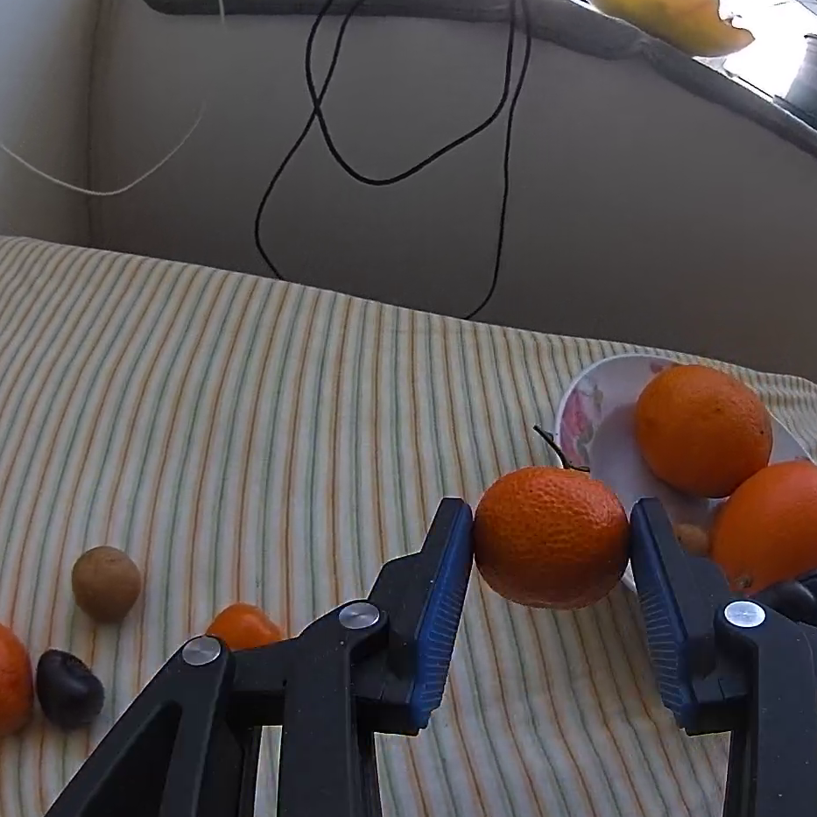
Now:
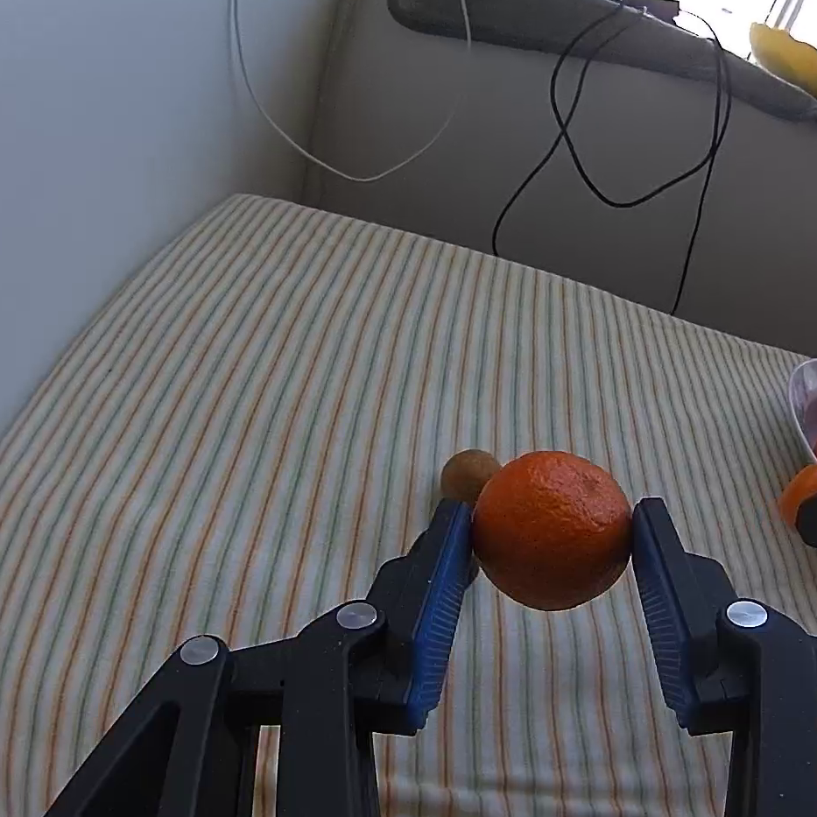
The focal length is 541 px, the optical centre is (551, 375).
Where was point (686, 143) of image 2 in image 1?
[479, 97]
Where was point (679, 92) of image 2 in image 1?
[466, 38]
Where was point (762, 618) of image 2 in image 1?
on the gripper
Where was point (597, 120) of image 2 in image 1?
[370, 83]
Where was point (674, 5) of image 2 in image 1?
out of view
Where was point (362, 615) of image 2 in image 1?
on the gripper
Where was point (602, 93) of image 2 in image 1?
[372, 51]
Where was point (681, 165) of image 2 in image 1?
[476, 124]
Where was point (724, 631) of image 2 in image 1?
on the gripper
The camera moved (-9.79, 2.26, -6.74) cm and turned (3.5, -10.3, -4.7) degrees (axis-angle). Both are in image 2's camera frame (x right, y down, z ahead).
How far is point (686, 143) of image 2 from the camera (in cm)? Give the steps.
Same point in image 1: (479, 97)
Lens distortion: too large to triangulate
Depth by eye ≈ 47.6 cm
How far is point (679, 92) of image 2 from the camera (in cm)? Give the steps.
Same point in image 1: (466, 38)
Lens distortion: too large to triangulate
Depth by eye ≈ 44.2 cm
